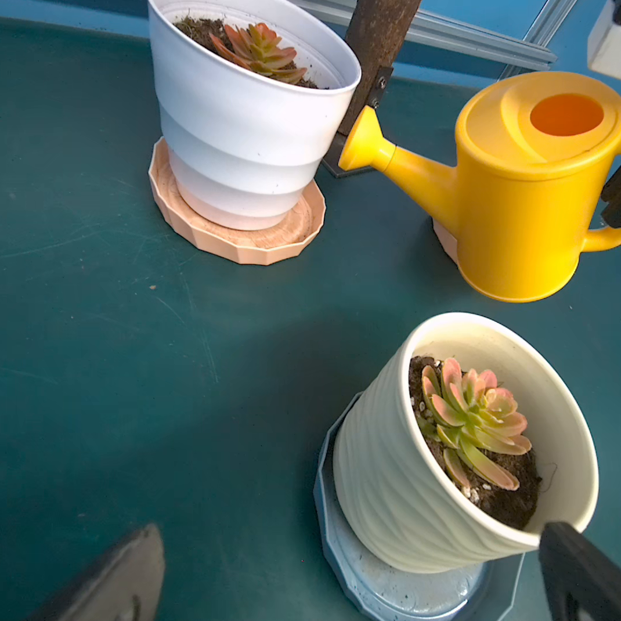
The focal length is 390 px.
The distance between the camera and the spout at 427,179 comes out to 28 centimetres.
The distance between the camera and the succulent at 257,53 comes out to 24 centimetres.
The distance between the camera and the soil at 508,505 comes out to 18 centimetres.
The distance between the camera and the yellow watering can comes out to 25 centimetres.
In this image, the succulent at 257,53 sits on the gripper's left.
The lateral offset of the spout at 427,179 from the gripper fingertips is 5 centimetres to the right.
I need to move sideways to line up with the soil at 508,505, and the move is 7 centimetres to the right.
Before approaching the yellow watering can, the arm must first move 9 centimetres to the right and 2 centimetres up.
